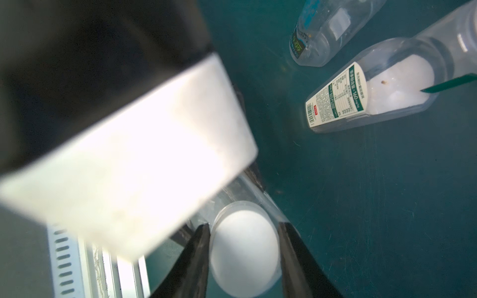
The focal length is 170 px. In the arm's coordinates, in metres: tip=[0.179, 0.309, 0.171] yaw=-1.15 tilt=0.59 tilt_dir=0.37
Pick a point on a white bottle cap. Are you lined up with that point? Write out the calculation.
White bottle cap: pixel (245, 253)
Spot straight below the gripper: (239, 234)
Offset right in the picture: about 0.002 m
Offset up in the picture: about -0.005 m
Picture right, in the arm's axes = (cos(yaw), sin(yaw)) = (cos(-1.15), sin(-1.15)) = (0.408, -0.913)
Picture up, in the arm's axes = (-sin(yaw), cos(yaw)) = (0.913, 0.408)
Move = offset right * picture right + offset up * picture up = 0.002 * (0.408, -0.913) + (-0.005) * (0.913, 0.408) = (-0.004, -0.004) m
Goal = tip + move = (0.179, 0.309) + (-0.004, -0.004) = (0.175, 0.305) m
Distance to move = sqrt((-0.004)^2 + (-0.004)^2) = 0.006 m
Lined up (within 0.02 m)? 0.006 < 0.02, so yes
